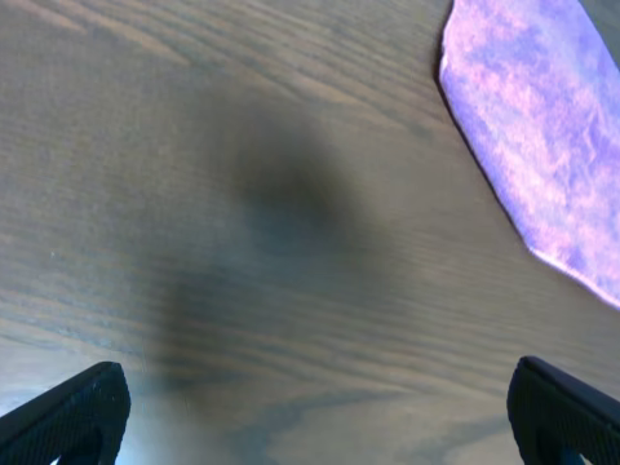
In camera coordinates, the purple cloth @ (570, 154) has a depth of 0.355m.
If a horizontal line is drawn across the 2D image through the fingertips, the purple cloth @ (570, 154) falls above it.
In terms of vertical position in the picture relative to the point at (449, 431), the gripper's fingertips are further up.
